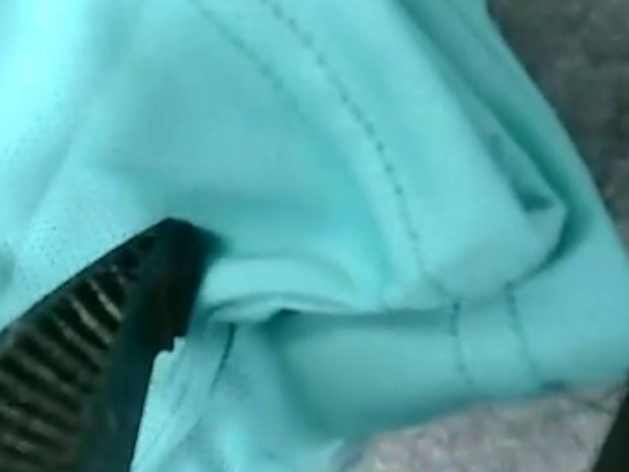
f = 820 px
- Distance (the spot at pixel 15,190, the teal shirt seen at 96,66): 1 inch.
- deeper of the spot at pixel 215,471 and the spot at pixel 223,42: The spot at pixel 215,471.
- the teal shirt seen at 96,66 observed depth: 5 inches.
